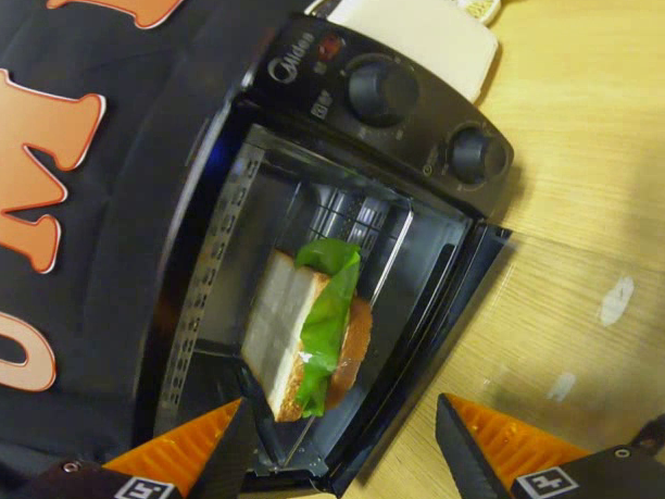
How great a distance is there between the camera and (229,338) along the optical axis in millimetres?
337

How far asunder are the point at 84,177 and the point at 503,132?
1.935 feet

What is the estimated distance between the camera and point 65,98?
405 millimetres

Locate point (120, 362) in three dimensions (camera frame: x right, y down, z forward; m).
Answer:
(-0.446, 0.267, 0.614)

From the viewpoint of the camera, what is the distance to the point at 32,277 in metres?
0.476

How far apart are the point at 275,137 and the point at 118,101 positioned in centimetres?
49.8

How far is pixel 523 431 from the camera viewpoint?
9.8 centimetres

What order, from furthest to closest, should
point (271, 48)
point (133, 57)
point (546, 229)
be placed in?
point (133, 57), point (546, 229), point (271, 48)

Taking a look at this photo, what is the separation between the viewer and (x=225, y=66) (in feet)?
1.637

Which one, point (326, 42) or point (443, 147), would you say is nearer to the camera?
point (326, 42)

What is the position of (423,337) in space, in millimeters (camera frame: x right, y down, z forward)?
(59, 65, 220)

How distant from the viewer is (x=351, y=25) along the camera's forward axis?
0.636ft

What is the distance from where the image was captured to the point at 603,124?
180mm

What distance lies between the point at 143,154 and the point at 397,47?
45.5cm

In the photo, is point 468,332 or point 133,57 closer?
point 468,332

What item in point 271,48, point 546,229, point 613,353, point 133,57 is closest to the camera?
point 271,48

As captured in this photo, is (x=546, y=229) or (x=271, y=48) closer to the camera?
(x=271, y=48)

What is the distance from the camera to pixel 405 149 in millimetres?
156

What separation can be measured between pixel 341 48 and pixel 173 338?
0.163m

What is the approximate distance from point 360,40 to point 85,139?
52.7 centimetres

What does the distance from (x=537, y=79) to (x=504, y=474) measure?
1.061 ft

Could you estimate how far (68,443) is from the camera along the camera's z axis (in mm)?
603

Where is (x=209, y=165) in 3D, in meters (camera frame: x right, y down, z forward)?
(-0.048, -0.037, 0.129)
